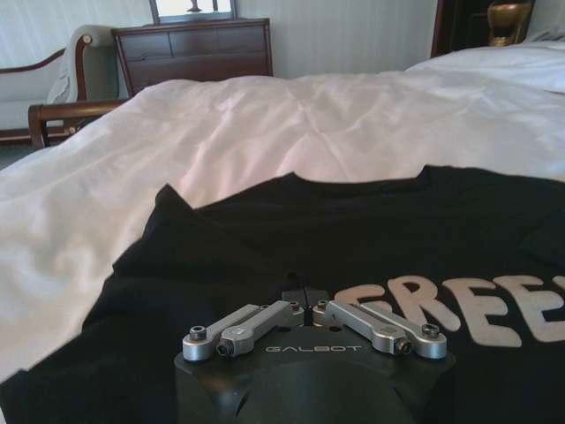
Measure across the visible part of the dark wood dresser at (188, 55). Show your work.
True size ≈ 114.8 cm
Endpoints: (121, 62), (270, 48)
Apparent size = √((270 - 121)² + (62 - 48)²) = 150 px
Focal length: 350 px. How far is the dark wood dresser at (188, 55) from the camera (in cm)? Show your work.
Depth = focal length × true size / apparent size = 350 × 114.8 / 150 = 267.9 cm
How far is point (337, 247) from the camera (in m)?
0.285
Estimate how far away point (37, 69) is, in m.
2.873
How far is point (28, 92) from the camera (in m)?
2.896
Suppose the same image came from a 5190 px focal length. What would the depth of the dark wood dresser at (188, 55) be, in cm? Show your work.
Depth = focal length × true size / apparent size = 5190 × 114.8 / 150 = 3972.1 cm
